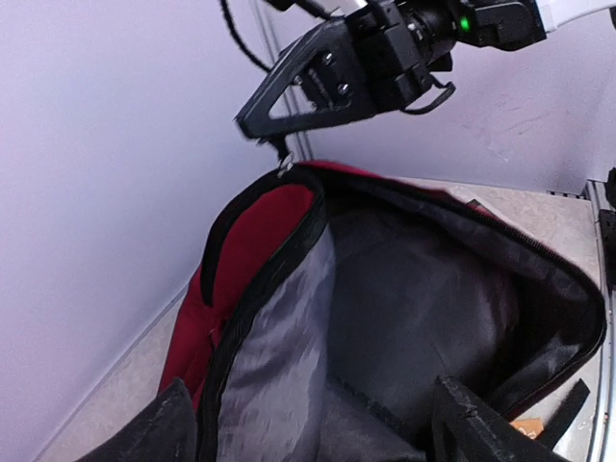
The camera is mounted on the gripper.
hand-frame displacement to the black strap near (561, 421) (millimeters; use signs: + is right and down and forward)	[288, 225, 83]
